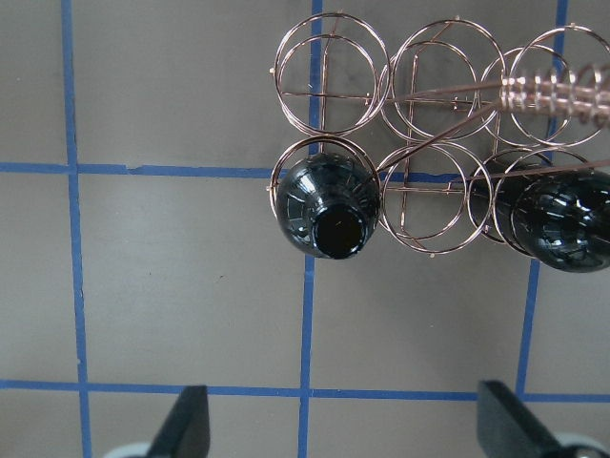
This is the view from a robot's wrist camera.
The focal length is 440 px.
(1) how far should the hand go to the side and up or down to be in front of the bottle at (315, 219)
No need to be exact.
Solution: 1cm to the left / 6cm up
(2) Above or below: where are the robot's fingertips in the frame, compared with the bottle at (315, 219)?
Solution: Below
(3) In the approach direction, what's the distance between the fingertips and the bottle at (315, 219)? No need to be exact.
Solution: Approx. 5cm
